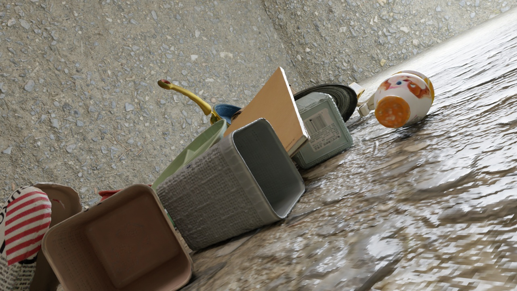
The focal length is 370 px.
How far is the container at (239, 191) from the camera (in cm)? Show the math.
Edges: (175, 226), (289, 157)
True span ≈ 13.6 cm
Span in pixels = √((289 − 175)² + (226 − 157)²) = 133 px
Distance = focal length × true span ÷ span in pixels = 370 × 13.6 ÷ 133 = 37.8 cm
